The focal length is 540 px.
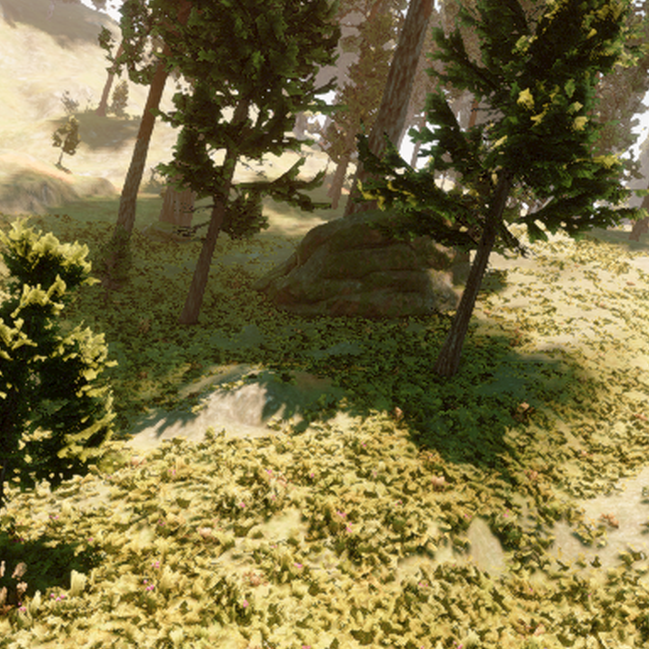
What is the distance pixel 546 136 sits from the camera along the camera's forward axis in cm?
1358

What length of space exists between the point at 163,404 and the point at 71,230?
20646 millimetres

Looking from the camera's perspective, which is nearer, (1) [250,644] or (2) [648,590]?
(1) [250,644]

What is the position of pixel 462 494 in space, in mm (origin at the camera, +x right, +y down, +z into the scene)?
(3384, 4042, 12961)

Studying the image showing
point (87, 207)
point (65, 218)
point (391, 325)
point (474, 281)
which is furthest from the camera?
point (87, 207)

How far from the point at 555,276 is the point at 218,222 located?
56.4ft

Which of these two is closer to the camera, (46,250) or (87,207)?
(46,250)

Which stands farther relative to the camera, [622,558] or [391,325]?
[391,325]

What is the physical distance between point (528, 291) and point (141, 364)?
58.3 feet

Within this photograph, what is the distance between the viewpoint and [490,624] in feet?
33.4

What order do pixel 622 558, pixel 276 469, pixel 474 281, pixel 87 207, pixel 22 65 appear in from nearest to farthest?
pixel 622 558 < pixel 276 469 < pixel 474 281 < pixel 87 207 < pixel 22 65

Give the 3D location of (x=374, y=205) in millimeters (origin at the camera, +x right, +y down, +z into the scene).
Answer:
(2750, -6310, 27870)

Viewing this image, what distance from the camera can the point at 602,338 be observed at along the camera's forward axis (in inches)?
832

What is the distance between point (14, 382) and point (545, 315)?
20.4 metres

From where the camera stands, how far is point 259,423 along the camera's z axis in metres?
16.0

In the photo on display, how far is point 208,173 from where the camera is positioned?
21.1 m

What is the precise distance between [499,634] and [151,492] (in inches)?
306

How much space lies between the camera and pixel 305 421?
1584 cm

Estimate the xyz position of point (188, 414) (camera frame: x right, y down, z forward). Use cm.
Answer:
(-375, 253, 1657)

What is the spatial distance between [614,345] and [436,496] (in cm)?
1260

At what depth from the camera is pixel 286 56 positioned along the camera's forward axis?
20.5m

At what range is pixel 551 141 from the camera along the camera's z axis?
13.6 metres

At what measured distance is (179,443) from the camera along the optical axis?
51.6ft
